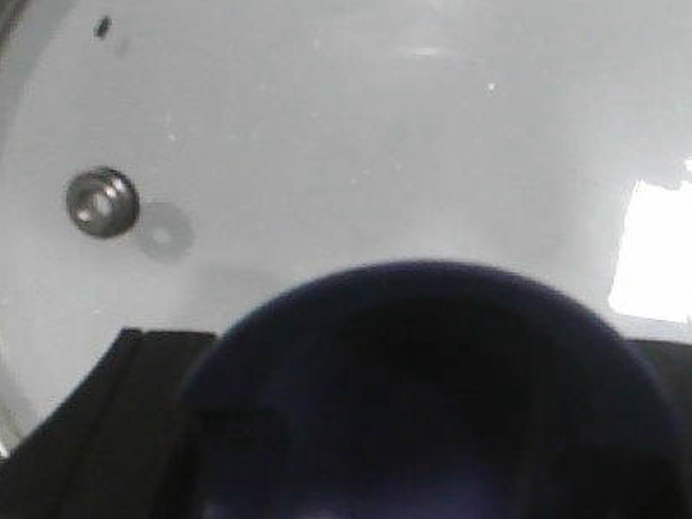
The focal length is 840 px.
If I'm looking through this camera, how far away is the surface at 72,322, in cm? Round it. 15 cm
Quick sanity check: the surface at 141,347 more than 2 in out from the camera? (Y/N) Y
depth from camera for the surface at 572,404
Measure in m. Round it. 0.09 m
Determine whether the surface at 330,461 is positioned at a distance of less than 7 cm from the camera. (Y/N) N
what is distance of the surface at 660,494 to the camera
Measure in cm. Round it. 9 cm
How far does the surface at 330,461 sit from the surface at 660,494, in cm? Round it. 4 cm
